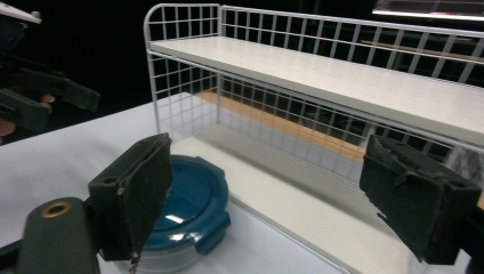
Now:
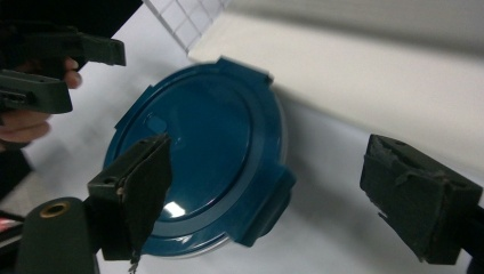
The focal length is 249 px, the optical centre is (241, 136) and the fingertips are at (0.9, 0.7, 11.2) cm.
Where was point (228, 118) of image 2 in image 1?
[198, 185]
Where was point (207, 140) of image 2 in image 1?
[182, 193]
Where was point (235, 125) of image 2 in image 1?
[202, 189]
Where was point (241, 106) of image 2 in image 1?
[206, 181]
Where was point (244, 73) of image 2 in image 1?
[210, 167]
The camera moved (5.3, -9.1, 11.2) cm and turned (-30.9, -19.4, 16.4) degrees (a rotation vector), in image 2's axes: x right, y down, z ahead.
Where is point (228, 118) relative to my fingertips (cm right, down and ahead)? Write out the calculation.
Match in image 1: (198, 185)
Lens distortion: small
Without the rotation = (198, 185) rotated by (30.9, 19.4, -16.4) degrees = (280, 45)
Shift in y = 45 - 118 = -73 px
Pixels from centre = 45 - 136 = -91 px
Depth = (focal length * move down - pixels from centre * move ahead) / shift = (249 * (-9.1) - (-91) * 11.2) / (-73) = (-2265.9 - (-1019.2)) / (-73) = -1246.7 / (-73) = 17.1 cm
Right of the camera = (x - centre x) * depth / focal length = (228 - 241) * 17.1 / 249 = -0.9 cm
Down from the camera = (y - centre y) * depth / focal length = (118 - 136) * 17.1 / 249 = -1.2 cm
From the fingertips = (right, down, depth) - fingertips = (-0.9, -1.2, 17.1) - (0.9, 0.7, 11.2) = (-1.8, -1.9, 5.9) cm
Between the fingers? no
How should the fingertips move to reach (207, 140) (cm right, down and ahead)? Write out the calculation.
Match in image 1: (182, 193)
Lens distortion: small
Without the rotation = (182, 193) rotated by (30.9, 19.4, -16.4) degrees = (267, 58)
Shift in y = 58 - 140 = -82 px
Pixels from centre = 58 - 136 = -78 px
Depth = (focal length * move down - pixels from centre * move ahead) / shift = (249 * (-9.1) - (-78) * 11.2) / (-82) = (-2265.9 - (-873.6)) / (-82) = -1392.3 / (-82) = 17.0 cm
Right of the camera = (x - centre x) * depth / focal length = (207 - 241) * 17.0 / 249 = -2.3 cm
Down from the camera = (y - centre y) * depth / focal length = (140 - 136) * 17.0 / 249 = 0.3 cm
From the fingertips = (right, down, depth) - fingertips = (-2.3, 0.3, 17.0) - (0.9, 0.7, 11.2) = (-3.2, -0.4, 5.8) cm
Between the fingers? no
